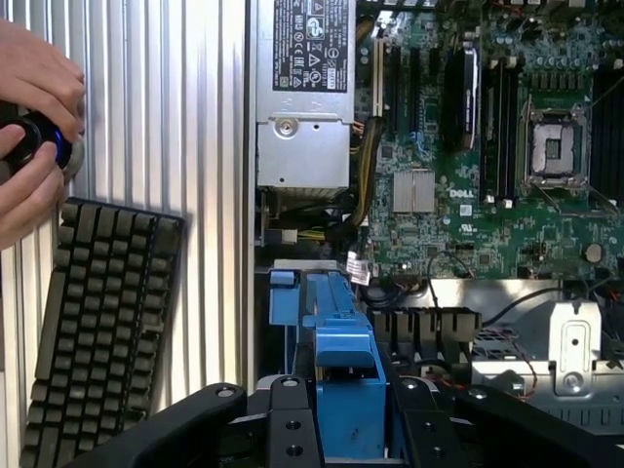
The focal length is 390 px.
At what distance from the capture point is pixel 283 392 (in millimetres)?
102

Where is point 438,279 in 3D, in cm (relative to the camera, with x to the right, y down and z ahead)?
(13.9, 4.5, 42.1)

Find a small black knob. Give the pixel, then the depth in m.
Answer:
[37,137], 0.377 m

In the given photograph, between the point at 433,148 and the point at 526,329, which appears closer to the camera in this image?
the point at 526,329

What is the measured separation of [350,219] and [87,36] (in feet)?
1.175

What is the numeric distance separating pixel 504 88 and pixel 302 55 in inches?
10.23

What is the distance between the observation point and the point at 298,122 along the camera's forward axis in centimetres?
26.2

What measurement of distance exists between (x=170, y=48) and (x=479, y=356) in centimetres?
45.3

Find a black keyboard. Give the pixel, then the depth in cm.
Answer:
(97, 322), 39.9 cm

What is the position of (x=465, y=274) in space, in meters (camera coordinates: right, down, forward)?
(0.168, 0.039, 0.417)

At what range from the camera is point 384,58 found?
1.326ft

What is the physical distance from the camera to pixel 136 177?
427 mm

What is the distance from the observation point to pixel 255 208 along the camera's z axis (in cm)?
28.5

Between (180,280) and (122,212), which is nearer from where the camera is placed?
(122,212)

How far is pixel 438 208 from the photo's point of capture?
416 millimetres

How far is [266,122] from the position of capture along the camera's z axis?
260 mm

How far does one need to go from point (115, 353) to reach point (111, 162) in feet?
0.681

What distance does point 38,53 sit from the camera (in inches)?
14.47

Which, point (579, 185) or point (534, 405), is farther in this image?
point (579, 185)
